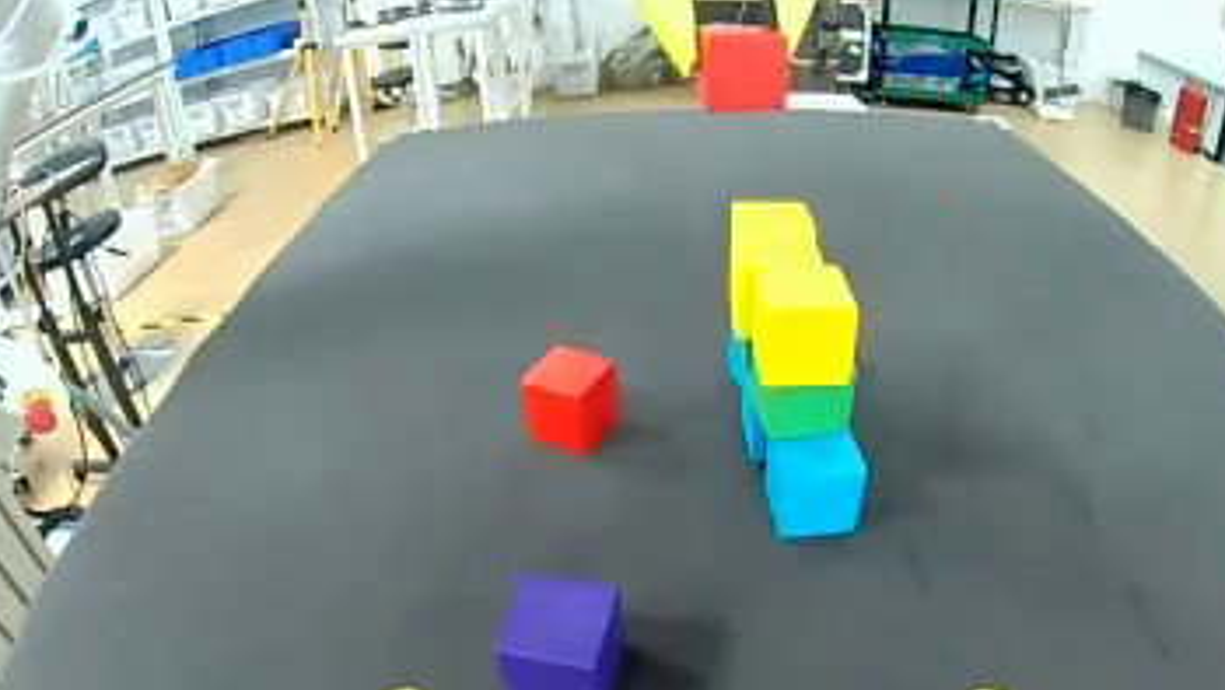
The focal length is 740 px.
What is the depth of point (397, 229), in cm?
49.8
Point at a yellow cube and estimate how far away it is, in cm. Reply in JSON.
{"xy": [806, 309], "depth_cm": 22.6}
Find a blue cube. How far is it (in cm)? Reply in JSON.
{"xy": [820, 471], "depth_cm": 25.6}
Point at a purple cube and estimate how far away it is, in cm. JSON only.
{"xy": [565, 625], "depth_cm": 20.3}
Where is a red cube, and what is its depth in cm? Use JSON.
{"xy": [572, 390], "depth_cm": 29.0}
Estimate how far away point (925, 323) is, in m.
0.39
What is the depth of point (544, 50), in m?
3.60
